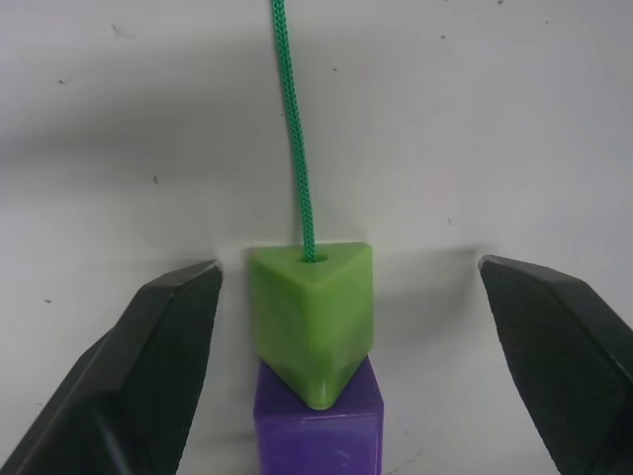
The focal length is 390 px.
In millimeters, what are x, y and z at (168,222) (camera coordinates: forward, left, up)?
(102, 39, 4)

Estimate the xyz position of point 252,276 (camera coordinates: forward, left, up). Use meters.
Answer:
(0.097, 0.016, -0.010)

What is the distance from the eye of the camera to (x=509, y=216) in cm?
10.8

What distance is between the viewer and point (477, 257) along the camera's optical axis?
11.0 centimetres

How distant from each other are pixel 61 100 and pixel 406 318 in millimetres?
106

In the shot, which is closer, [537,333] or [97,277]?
[537,333]

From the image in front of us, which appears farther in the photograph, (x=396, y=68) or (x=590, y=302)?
(x=396, y=68)

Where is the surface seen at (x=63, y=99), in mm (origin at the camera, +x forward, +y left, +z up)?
(91, 60, 33)

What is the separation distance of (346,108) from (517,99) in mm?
45

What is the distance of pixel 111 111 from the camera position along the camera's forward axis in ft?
0.305

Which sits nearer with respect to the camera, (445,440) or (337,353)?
(337,353)

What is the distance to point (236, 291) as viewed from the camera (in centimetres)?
10.7

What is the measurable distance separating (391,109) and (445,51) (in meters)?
0.019

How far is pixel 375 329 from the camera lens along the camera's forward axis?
0.373ft

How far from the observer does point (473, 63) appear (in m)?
0.097

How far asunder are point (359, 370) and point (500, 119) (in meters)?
0.075

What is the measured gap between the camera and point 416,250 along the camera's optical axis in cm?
10.9

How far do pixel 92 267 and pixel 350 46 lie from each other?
0.088 m

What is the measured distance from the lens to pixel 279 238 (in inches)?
4.08

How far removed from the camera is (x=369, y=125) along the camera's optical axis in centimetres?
9.9
